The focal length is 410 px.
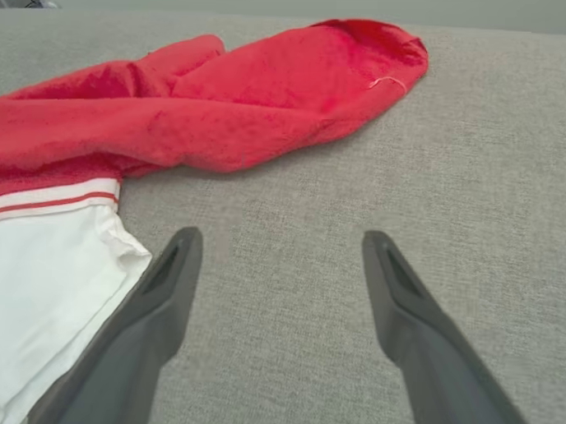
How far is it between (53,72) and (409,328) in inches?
15.01

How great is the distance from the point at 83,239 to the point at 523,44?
0.370 meters

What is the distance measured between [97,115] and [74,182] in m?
0.042

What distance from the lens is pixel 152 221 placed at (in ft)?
0.776

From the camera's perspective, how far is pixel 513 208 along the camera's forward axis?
22.7 cm

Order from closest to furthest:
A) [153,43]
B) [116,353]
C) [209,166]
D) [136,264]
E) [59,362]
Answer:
[116,353], [59,362], [136,264], [209,166], [153,43]

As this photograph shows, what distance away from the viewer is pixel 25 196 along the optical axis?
22.7cm

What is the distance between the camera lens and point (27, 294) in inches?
7.89

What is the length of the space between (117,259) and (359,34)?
23.2 cm

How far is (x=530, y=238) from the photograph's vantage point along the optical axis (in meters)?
0.215

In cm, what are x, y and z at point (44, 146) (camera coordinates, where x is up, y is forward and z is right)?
(3.8, 22.6, -13.8)

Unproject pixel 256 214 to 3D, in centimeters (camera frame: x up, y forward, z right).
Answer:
(-0.2, 23.4, -1.6)

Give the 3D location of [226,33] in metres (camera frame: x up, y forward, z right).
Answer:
(0.169, 0.374, -0.053)

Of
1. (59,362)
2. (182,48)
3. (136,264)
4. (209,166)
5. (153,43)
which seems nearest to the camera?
(59,362)

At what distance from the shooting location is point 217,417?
178 millimetres

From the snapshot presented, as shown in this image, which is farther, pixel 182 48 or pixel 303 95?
pixel 182 48

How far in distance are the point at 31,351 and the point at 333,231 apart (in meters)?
0.162

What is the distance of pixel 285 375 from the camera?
18.4 centimetres

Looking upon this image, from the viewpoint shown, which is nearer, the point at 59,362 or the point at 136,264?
the point at 59,362

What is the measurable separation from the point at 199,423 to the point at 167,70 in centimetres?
22.3

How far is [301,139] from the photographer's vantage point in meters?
0.242

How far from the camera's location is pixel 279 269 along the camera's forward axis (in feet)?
0.698
